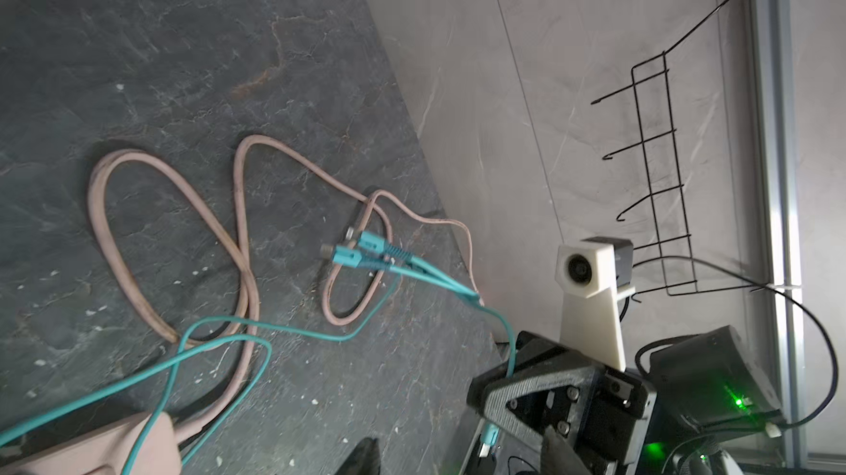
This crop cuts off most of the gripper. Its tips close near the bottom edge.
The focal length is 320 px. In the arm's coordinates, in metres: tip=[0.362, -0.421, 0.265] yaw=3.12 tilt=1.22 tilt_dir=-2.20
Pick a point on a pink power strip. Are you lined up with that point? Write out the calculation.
Pink power strip: pixel (78, 469)
Spot straight below the gripper: (168, 441)
Offset right in the picture ~ -0.035 m
Offset up in the picture ~ -0.012 m
Picture right, in the arm's axes = (cos(yaw), sin(yaw)) = (cos(3.12), sin(3.12)) = (-1.000, 0.022)
Picture up, in the arm's axes = (-sin(yaw), cos(yaw)) = (-0.022, -1.000)
Move = offset right * picture right + offset up * picture up = -0.035 * (-1.000, 0.022) + (-0.012) * (-0.022, -1.000) = (0.035, 0.011) m
Goal = tip + move = (0.362, -0.421) + (0.035, 0.011) = (0.397, -0.410) m
Distance to move = sqrt(0.035**2 + 0.011**2) = 0.037 m
Lined up (within 0.02 m)? 0.037 >= 0.02, so no
